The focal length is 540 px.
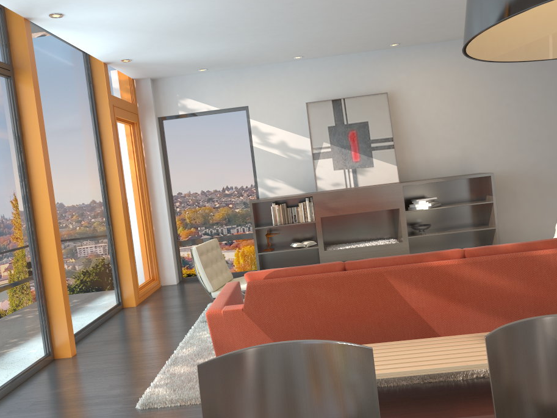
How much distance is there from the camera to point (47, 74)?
5.64 meters

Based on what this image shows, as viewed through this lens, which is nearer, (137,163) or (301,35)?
(301,35)

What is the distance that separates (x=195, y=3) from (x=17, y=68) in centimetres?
173

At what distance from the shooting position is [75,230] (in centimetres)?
589

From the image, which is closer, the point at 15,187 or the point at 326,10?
the point at 15,187

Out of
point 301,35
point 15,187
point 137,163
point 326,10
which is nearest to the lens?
point 15,187

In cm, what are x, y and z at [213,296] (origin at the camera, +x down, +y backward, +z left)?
(91, -559, 68)

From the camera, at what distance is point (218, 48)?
6.83 meters

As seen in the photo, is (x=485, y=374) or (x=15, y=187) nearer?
(x=485, y=374)

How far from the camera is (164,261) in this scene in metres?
8.28

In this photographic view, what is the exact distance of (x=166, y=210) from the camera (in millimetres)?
8230

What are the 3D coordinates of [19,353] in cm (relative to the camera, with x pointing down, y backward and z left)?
(122, -453, 218)

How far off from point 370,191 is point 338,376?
615cm

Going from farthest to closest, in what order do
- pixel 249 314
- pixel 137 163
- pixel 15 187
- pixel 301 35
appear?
pixel 137 163 > pixel 301 35 > pixel 15 187 > pixel 249 314

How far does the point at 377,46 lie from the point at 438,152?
1.81 meters

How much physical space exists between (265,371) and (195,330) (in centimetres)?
395

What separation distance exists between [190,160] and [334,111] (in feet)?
7.62

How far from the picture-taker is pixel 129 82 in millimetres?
7971

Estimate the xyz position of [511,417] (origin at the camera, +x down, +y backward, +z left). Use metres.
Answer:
(0.56, -1.46, -0.62)

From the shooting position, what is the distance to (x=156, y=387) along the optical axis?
391cm

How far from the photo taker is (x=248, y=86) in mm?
8186

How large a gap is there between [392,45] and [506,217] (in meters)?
3.07

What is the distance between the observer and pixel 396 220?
755cm
